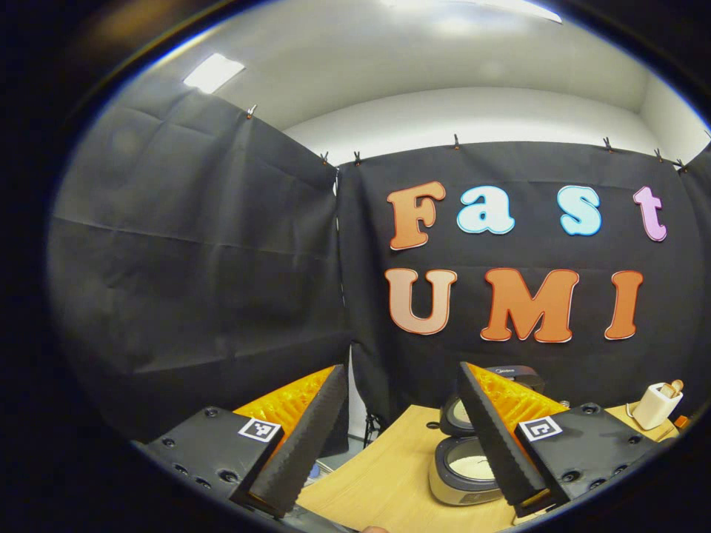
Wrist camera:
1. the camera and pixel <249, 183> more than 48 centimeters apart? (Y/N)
Y.
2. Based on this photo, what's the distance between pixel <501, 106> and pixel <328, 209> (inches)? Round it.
It's about 46 inches.
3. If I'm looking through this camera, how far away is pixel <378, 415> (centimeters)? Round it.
About 105 centimeters.
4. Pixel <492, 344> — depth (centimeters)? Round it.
Approximately 75 centimeters.
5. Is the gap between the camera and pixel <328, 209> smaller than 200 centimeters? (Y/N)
Y.
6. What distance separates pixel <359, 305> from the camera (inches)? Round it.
Approximately 44 inches.
